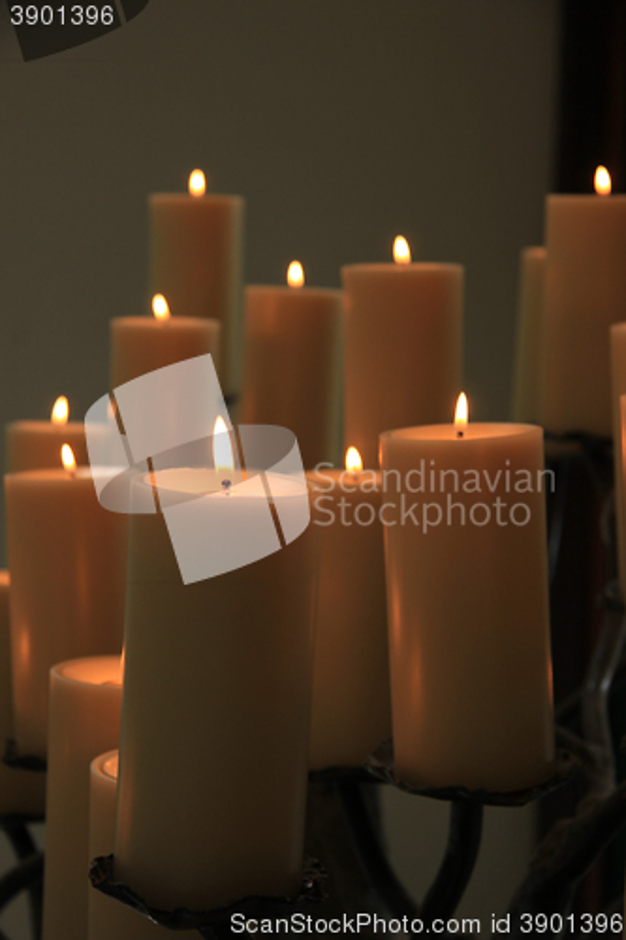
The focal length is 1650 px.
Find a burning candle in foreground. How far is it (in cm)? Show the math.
Location: (224, 694)
Opposite edges: (205, 908), (224, 435)
Apparent size = √((224 − 205)² + (908 − 435)²) = 473 px
True size ≈ 17.5 cm
Distance from the camera = focal length × true size ÷ apparent size = 1650 × 17.5 ÷ 473 = 61.0 cm
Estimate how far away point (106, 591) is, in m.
0.81
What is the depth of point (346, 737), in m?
0.76
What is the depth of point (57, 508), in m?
0.79
